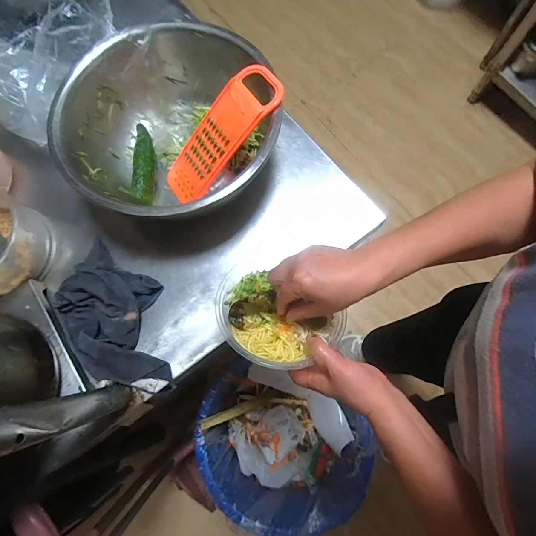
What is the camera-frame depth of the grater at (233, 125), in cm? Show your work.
Edge pixels: (271, 72), (171, 191)
True size across the view ~ 24.2 cm
Size in the image = sqrt((271 - 171)**2 + (191 - 72)**2) = 155 px
Focal length ~ 320 px
Depth = focal length * true size / size in the image = 320 * 24.2 / 155 = 50.0 cm
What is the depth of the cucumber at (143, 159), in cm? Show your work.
Edge pixels: (146, 128), (141, 202)
True size across the view ~ 12.7 cm
Size in the image = sqrt((146 - 141)**2 + (202 - 128)**2) = 74 px
Depth = focal length * true size / size in the image = 320 * 12.7 / 74 = 54.9 cm
